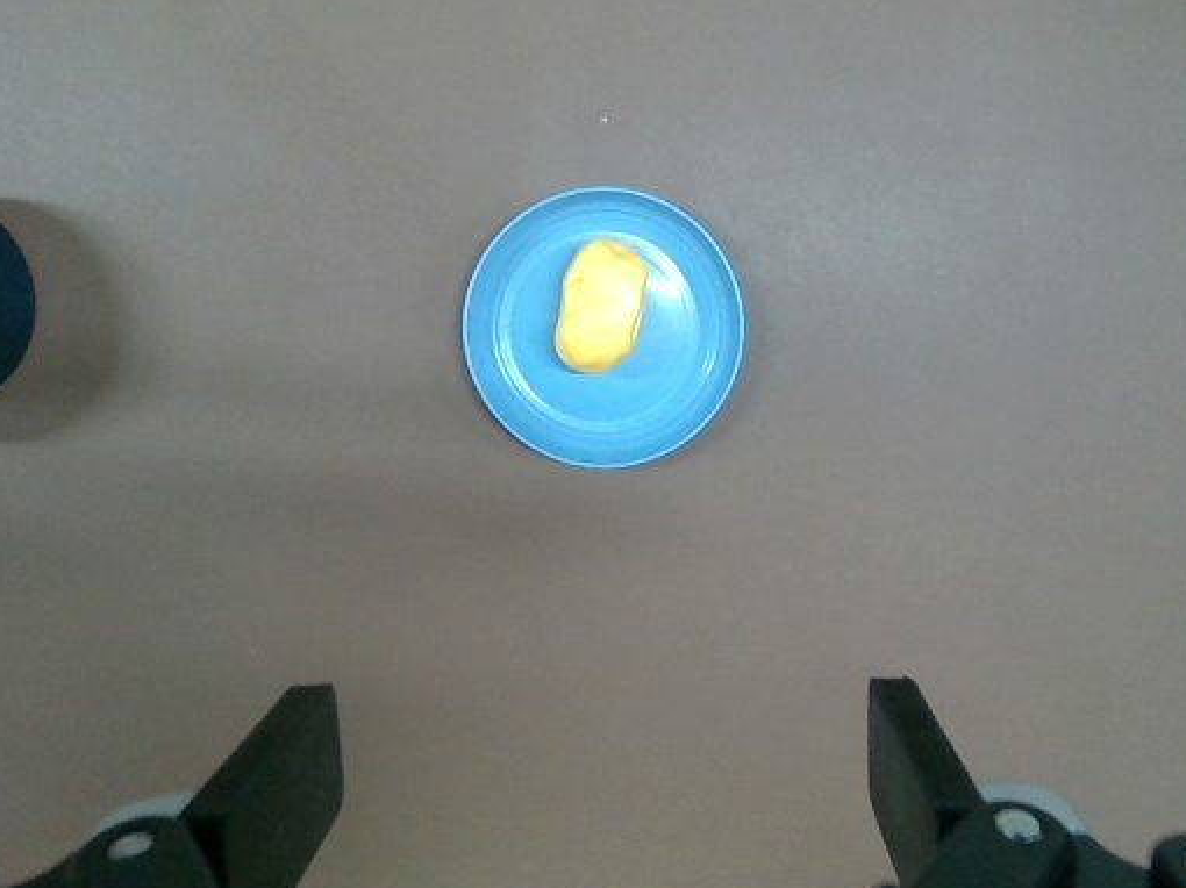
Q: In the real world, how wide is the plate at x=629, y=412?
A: ~199 mm
